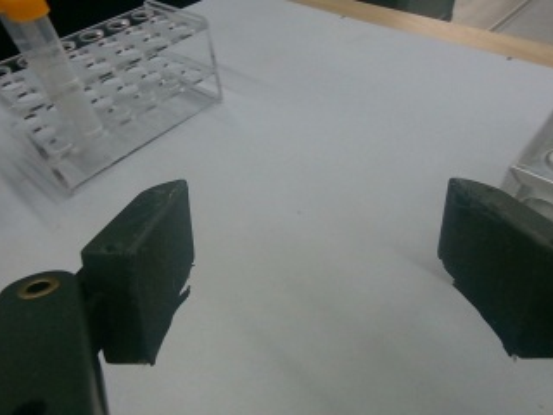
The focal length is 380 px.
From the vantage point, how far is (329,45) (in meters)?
0.408

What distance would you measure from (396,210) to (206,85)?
22.1 centimetres

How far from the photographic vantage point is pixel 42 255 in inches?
9.43

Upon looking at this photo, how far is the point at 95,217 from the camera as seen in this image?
0.846 feet

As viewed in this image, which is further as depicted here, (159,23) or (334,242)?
(159,23)

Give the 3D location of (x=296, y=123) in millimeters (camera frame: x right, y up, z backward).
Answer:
(17, 70, -313)

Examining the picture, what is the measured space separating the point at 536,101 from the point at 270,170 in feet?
0.769

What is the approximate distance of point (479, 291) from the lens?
86 mm

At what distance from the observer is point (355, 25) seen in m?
0.440

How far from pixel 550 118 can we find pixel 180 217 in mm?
180

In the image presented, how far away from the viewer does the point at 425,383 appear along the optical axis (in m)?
0.167

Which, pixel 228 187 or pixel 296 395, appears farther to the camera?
pixel 228 187

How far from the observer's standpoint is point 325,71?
369 mm

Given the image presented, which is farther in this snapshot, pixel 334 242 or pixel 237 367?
pixel 334 242

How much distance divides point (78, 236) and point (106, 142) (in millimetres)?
77

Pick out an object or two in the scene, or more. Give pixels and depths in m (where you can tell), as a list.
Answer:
- tube [45, 59]: 0.231 m
- clear rack [123, 78]

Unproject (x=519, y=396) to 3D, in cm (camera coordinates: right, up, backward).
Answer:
(10.6, -8.3, -15.9)

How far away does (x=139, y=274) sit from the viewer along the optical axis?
71 mm
